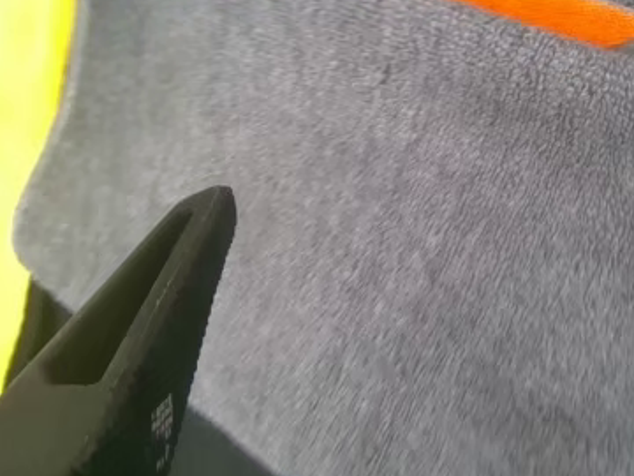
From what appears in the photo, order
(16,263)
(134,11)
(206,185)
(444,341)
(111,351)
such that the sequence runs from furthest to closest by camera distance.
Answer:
1. (16,263)
2. (134,11)
3. (206,185)
4. (444,341)
5. (111,351)

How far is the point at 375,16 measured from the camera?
0.177m

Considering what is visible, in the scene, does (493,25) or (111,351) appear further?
(493,25)

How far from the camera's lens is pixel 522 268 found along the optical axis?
156 mm

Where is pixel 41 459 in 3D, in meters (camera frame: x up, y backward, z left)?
(-0.026, -0.073, 0.032)

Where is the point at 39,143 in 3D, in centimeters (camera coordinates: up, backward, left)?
(4.4, -28.8, 12.7)

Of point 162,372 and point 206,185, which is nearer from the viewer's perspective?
point 162,372

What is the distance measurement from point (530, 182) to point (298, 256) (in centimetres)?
8.3

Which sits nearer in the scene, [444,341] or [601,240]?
[601,240]

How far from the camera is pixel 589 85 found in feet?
0.470

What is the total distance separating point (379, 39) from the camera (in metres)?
0.177

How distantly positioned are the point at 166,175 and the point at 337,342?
0.094 m

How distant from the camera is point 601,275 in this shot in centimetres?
14.4

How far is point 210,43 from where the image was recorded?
0.715 ft

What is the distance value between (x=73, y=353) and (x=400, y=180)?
0.367 ft

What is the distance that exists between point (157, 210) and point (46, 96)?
0.100m

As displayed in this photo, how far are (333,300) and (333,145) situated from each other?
0.168 feet

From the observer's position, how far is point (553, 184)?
0.492 feet

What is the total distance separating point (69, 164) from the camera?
10.27 inches

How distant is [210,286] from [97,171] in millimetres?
160

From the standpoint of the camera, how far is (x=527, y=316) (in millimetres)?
156

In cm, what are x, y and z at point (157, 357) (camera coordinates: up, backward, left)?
(-1.8, -9.2, 2.4)

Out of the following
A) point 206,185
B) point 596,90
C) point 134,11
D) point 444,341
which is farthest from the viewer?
point 134,11
